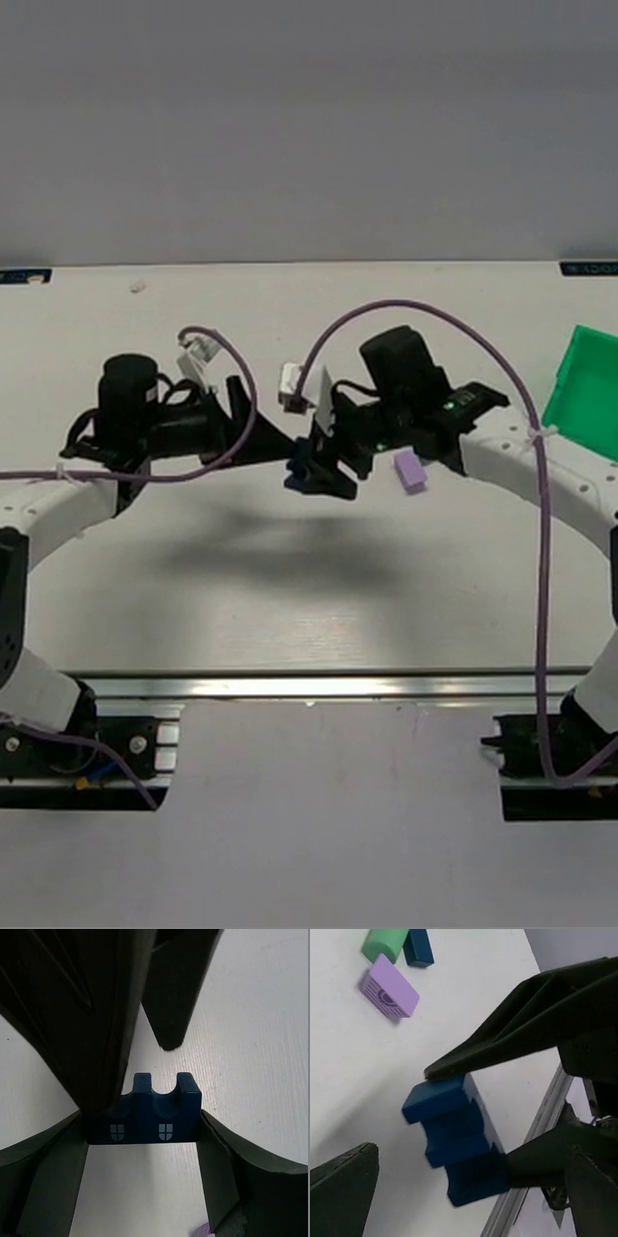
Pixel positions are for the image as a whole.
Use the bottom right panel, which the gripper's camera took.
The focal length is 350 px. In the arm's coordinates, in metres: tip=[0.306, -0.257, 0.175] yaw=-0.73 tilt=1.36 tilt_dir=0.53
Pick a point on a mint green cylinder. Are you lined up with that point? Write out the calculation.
Mint green cylinder: at (387, 929)
Where the gripper would land, going straight down: (438, 1155)
Error right in the picture ≈ 0.036 m, ignoring height (the point only appears left of the landing spot because of the viewpoint)
Error up in the picture ≈ 0.225 m
Picture right, in the arm's axes = (cos(yaw), sin(yaw)) = (cos(-0.73), sin(-0.73)) = (0.745, -0.667)
Picture up, in the arm's axes = (-sin(yaw), cos(yaw)) = (0.667, 0.745)
Move = error right · picture right + error up · picture up = 0.036 · (0.745, -0.667) + 0.225 · (0.667, 0.745) = (0.177, 0.144) m
Goal = tip + move = (0.306, -0.257) + (0.177, 0.144) = (0.483, -0.113) m
Length of the move = √(0.177² + 0.144²) = 0.228 m
Lined up (within 0.02 m)? 0.228 ≥ 0.02, so no
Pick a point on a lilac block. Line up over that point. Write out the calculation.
Lilac block: at (389, 991)
Where the gripper would land, going straight down: (438, 1155)
Error right in the picture ≈ 0.047 m, ignoring height (the point only appears left of the landing spot because of the viewpoint)
Error up in the picture ≈ 0.166 m
Picture right, in the arm's axes = (cos(yaw), sin(yaw)) = (cos(-0.73), sin(-0.73)) = (0.745, -0.667)
Picture up, in the arm's axes = (-sin(yaw), cos(yaw)) = (0.667, 0.745)
Move = error right · picture right + error up · picture up = 0.047 · (0.745, -0.667) + 0.166 · (0.667, 0.745) = (0.146, 0.092) m
Goal = tip + move = (0.306, -0.257) + (0.146, 0.092) = (0.452, -0.165) m
Length of the move = √(0.146² + 0.092²) = 0.173 m
Lined up already (within 0.02 m)? 0.173 ≥ 0.02, so no
